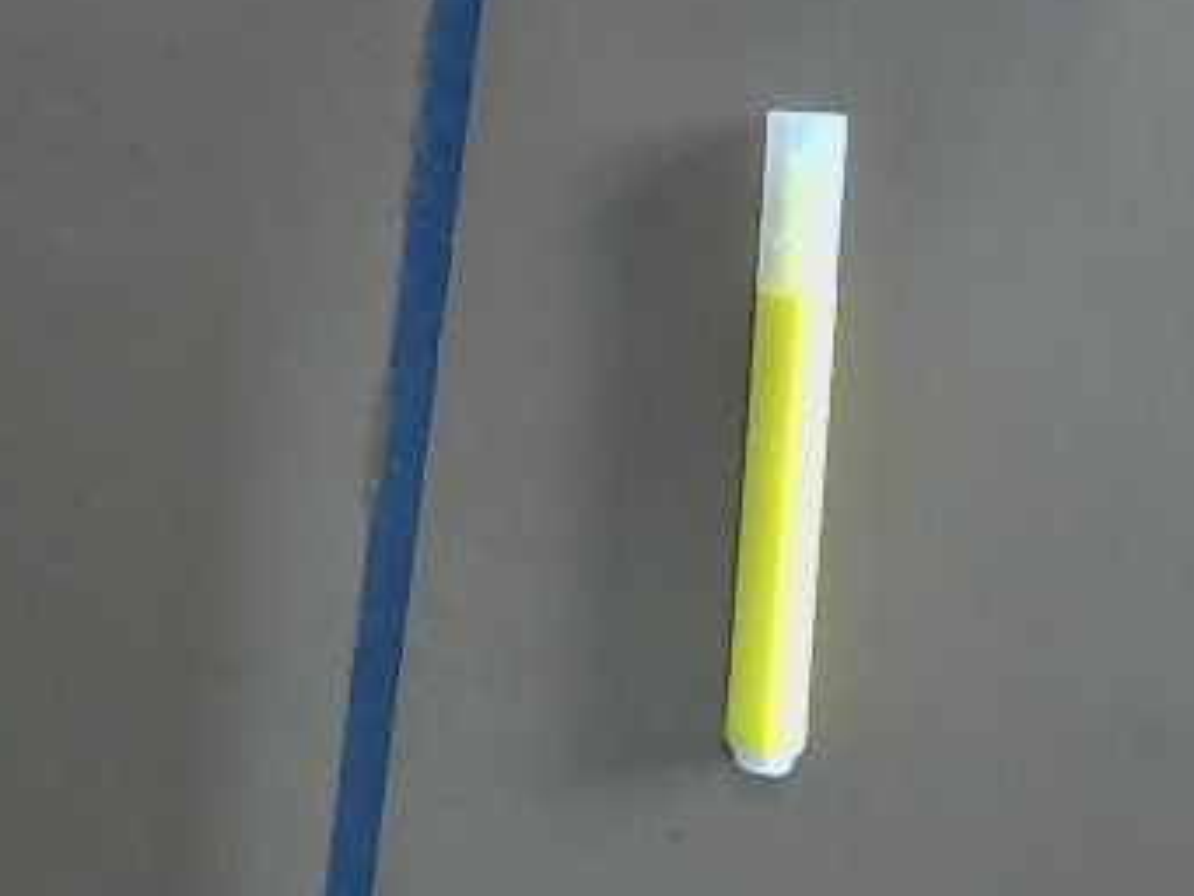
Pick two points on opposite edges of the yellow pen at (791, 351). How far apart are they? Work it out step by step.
Actual size ≈ 13.3 cm
Edge pixels: (763, 775), (807, 112)
Size in pixels = √((807 − 763)² + (775 − 112)²) = 664 px
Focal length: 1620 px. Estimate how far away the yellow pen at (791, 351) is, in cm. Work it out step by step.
Depth = focal length × actual size ÷ size in pixels = 1620 × 13.3 ÷ 664 = 32.4 cm
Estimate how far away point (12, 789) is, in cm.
33.7
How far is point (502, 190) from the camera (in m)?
0.325
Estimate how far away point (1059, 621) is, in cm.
32.9
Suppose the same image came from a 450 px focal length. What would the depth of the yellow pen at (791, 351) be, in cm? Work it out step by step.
Depth = focal length × actual size ÷ size in pixels = 450 × 13.3 ÷ 664 = 9.0 cm
